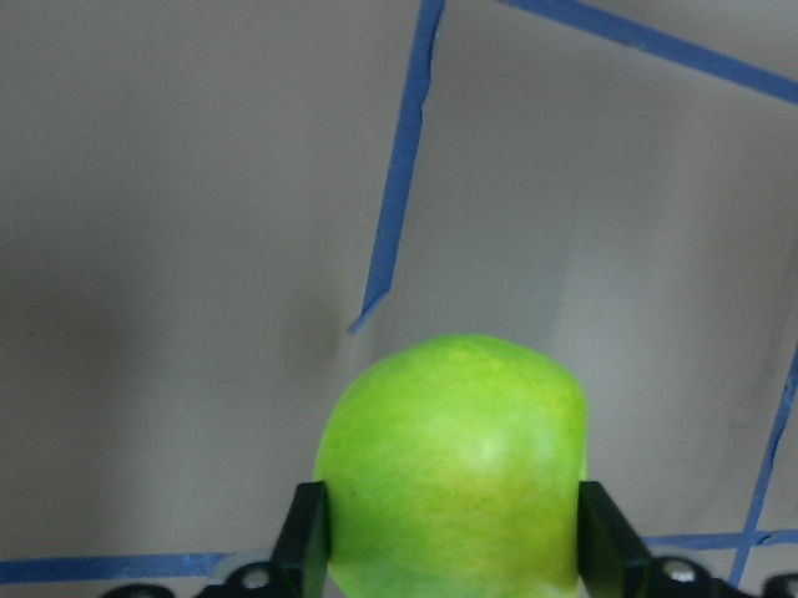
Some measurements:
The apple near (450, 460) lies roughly 0.03 metres from the fingertips.
